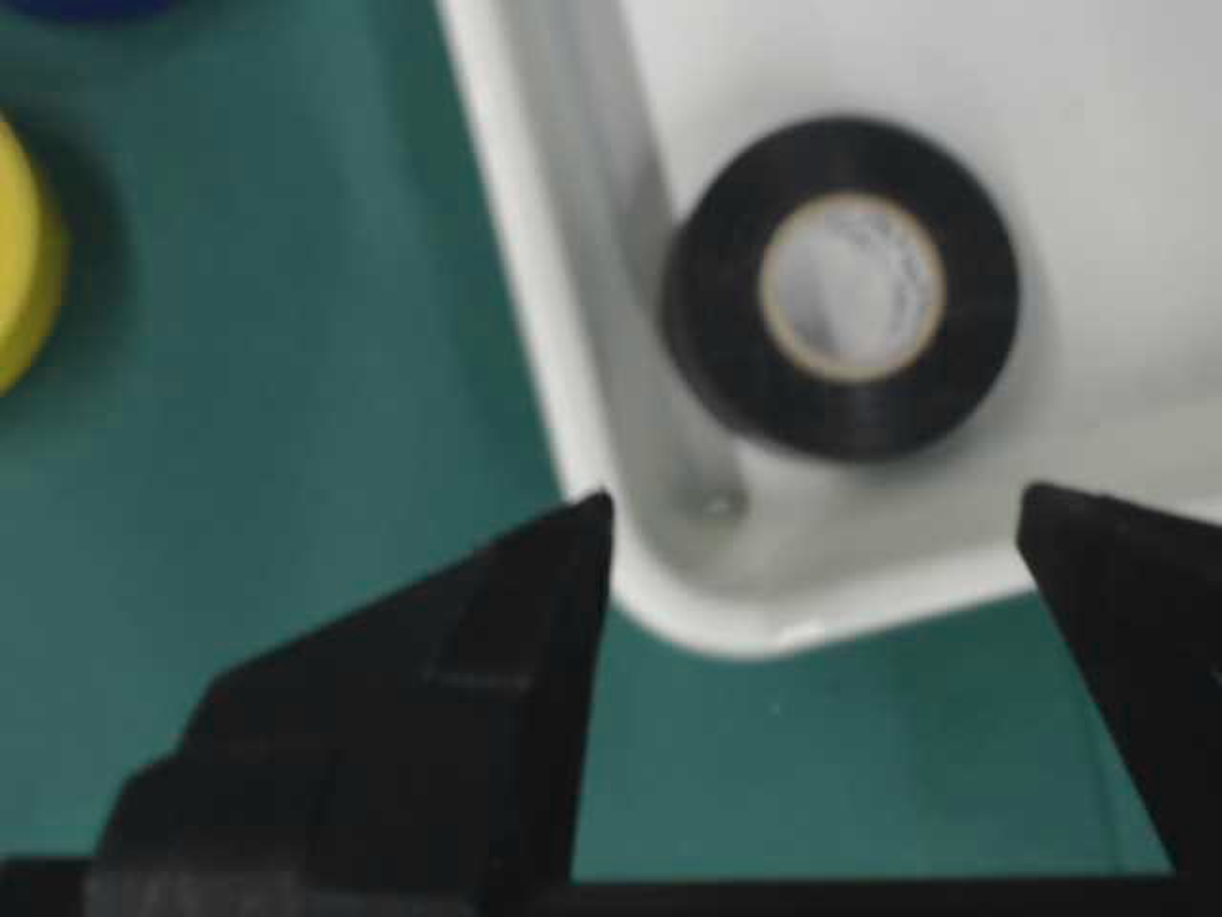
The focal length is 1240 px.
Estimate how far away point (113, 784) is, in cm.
24.8
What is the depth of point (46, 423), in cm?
25.0
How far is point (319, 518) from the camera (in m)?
0.256
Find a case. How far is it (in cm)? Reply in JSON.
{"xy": [556, 287], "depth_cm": 21.9}
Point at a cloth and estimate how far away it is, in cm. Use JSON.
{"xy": [289, 383], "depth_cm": 25.6}
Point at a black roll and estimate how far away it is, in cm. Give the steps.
Location: (841, 287)
Endpoints: (677, 237), (1011, 338)
Size in the image = √((1011 − 677)² + (338 − 237)²) = 349 px
Real size ≈ 7.2 cm
Distance = focal length × real size / size in the image = 1240 × 7.2 / 349 = 25.6 cm
